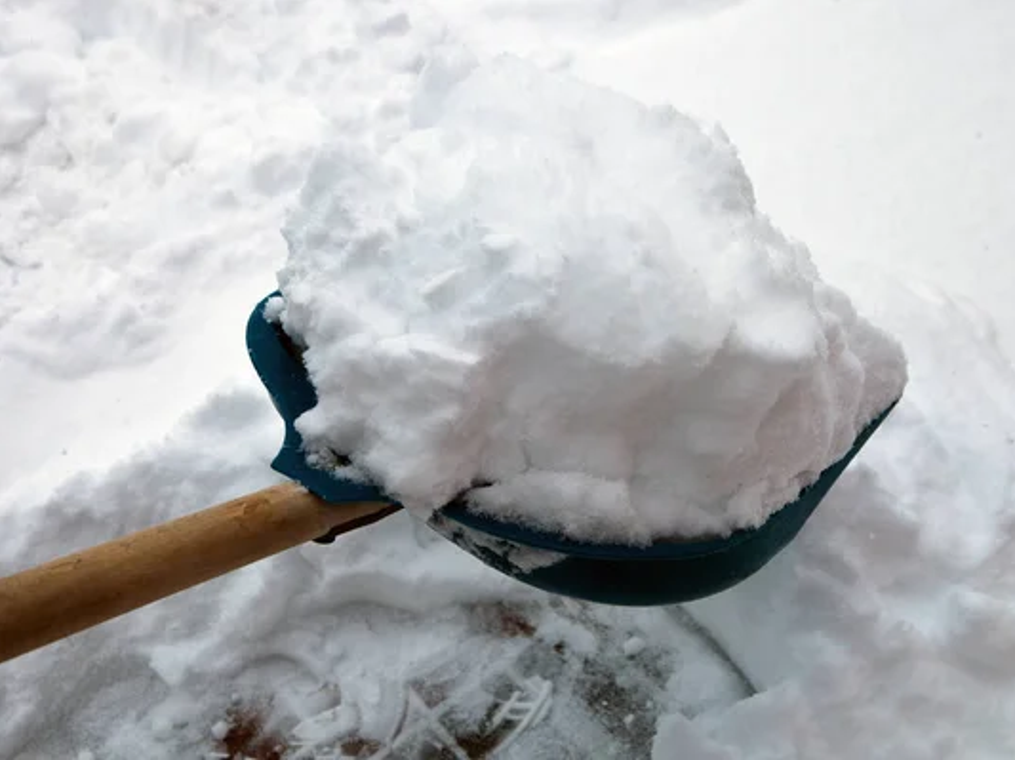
(1) How far away from the viewer does the blue shovel blade at pixel (537, 545) sit?
Solution: 94.8 cm
